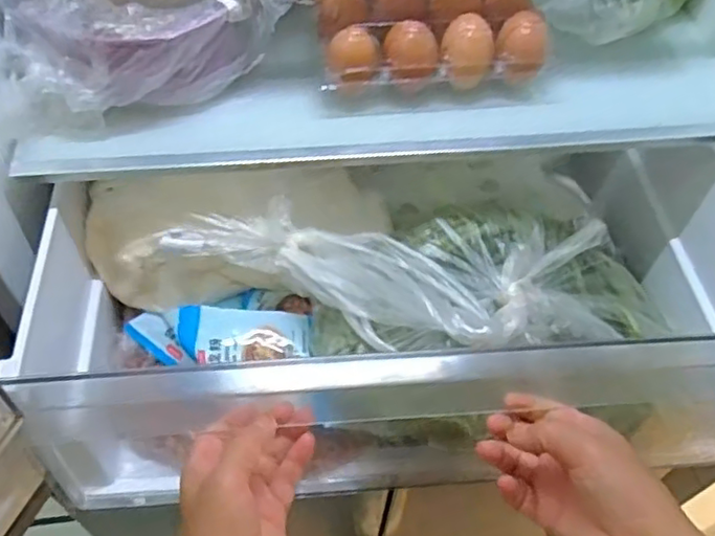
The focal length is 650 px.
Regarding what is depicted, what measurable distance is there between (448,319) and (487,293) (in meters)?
0.113

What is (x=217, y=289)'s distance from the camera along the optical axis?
0.564 metres

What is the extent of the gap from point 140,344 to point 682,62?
55.6cm

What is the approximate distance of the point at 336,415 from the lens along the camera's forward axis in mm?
527

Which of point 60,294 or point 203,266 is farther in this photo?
point 203,266

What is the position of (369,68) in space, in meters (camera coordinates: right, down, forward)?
(0.008, -0.147, 0.498)

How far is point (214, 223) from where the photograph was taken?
52.1 centimetres

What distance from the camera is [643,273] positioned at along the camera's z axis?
654 millimetres

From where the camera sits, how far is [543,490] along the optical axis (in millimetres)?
412

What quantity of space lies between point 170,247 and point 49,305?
0.099 m

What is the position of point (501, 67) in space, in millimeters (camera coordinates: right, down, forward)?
(113, -156, 527)

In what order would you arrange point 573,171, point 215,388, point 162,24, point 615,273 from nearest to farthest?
point 162,24
point 215,388
point 615,273
point 573,171

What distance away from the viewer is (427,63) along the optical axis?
0.504m

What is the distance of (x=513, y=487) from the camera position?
1.325ft

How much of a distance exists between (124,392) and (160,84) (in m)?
0.233

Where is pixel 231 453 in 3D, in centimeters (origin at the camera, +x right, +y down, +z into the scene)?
(-7.0, 10.3, 35.2)

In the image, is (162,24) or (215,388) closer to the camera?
(162,24)

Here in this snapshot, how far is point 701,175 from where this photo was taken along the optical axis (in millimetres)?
582

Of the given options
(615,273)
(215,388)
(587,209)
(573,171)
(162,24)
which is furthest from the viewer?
(573,171)

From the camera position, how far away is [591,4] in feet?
1.871

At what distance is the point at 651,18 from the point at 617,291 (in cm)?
24.2

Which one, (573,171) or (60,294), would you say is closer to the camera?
(60,294)

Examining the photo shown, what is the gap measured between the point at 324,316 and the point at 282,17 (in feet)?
0.819
